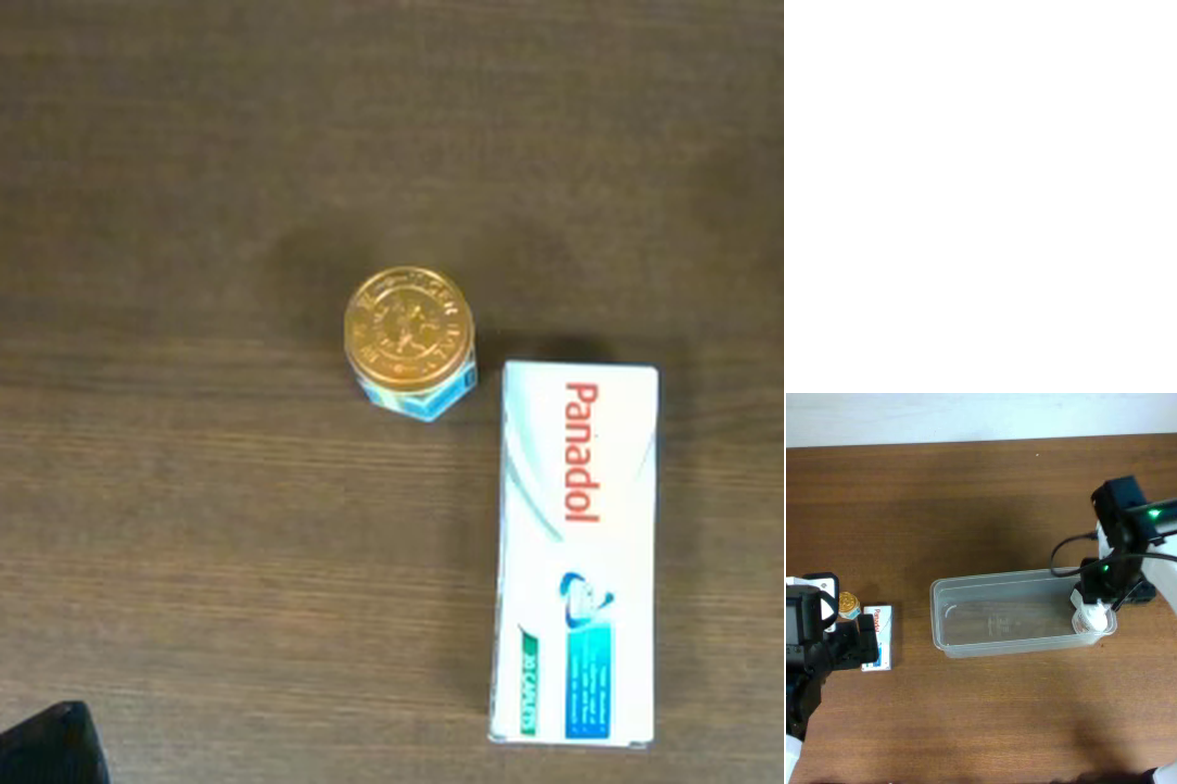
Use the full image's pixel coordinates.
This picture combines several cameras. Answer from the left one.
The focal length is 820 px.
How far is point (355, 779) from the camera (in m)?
0.273
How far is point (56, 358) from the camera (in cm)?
29.9
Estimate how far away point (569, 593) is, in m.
0.256
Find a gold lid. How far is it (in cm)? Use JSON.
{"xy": [408, 333], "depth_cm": 24.9}
